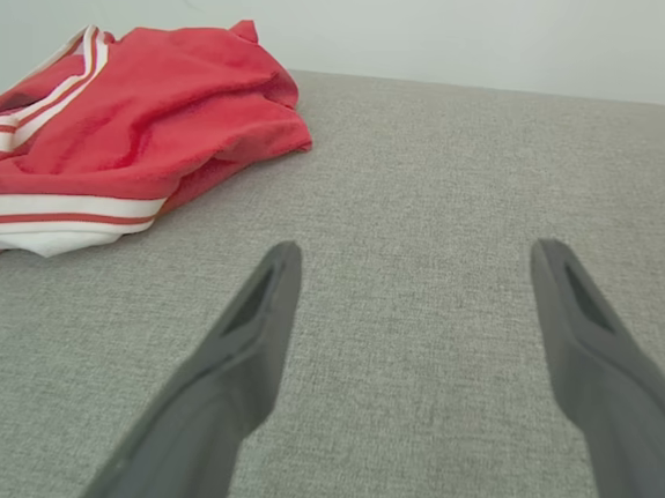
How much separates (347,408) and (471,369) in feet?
0.163

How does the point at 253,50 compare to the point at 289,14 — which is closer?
the point at 253,50

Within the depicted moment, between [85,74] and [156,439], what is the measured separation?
13.31 inches

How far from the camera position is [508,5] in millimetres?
567

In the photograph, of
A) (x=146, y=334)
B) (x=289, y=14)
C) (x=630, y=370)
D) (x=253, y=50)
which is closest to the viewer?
(x=630, y=370)

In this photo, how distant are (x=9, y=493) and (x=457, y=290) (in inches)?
7.06

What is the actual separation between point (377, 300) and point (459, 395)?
56 mm

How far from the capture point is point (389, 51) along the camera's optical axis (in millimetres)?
627

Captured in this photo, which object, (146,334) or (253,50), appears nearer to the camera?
(146,334)

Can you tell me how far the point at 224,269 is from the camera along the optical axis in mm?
265

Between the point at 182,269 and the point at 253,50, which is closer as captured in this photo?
the point at 182,269

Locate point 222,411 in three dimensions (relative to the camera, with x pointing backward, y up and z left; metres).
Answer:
(-0.078, -0.022, 0.014)

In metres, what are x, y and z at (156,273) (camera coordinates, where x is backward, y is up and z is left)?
(-0.268, -0.011, 0.079)

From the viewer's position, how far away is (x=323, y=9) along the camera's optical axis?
0.620 m

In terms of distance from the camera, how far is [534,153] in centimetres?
33.6

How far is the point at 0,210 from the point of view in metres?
0.262

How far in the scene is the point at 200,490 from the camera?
0.232 ft

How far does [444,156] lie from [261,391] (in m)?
0.271

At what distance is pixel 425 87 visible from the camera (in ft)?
1.439

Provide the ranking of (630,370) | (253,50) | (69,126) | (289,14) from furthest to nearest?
(289,14), (253,50), (69,126), (630,370)

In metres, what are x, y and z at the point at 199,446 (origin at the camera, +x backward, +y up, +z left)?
(-0.071, -0.024, 0.016)

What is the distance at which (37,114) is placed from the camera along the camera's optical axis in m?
0.321

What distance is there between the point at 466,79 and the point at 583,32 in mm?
134
